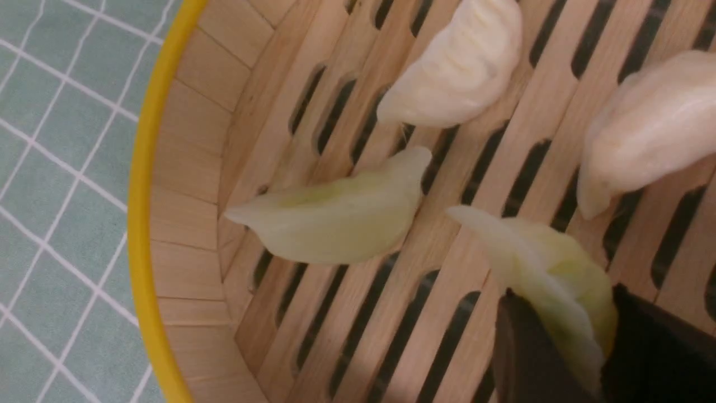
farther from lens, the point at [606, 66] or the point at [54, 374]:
the point at [54, 374]
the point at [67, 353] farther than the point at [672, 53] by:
10.9 cm
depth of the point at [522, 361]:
8.8 cm
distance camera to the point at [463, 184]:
15.6 cm
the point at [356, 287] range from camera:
16.7 cm
